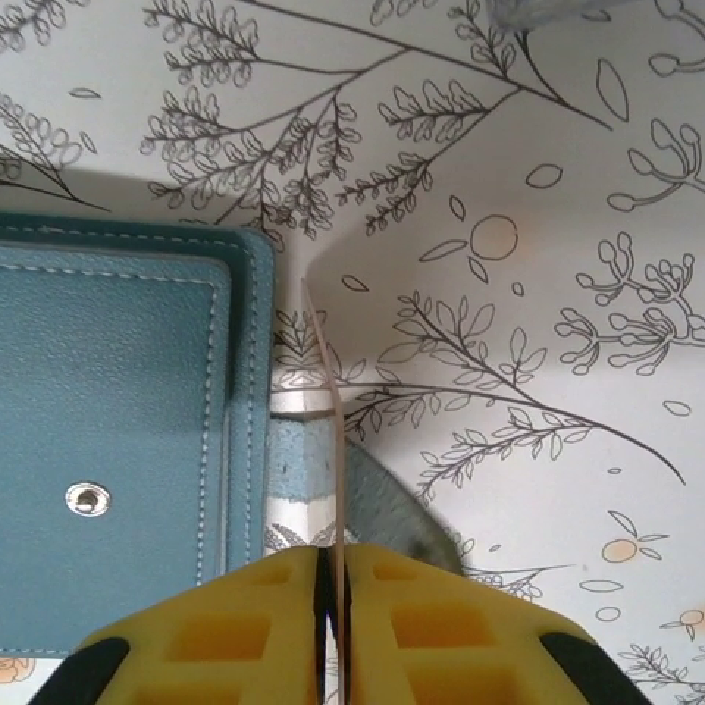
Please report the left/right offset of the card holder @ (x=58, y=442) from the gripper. 0.053 m left.
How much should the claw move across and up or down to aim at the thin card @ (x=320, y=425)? 0.002 m left, 0.004 m up.
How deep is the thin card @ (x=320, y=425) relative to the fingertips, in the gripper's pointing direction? ~0.038 m.
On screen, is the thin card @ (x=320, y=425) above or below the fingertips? Above.
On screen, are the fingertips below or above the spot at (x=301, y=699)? Above.
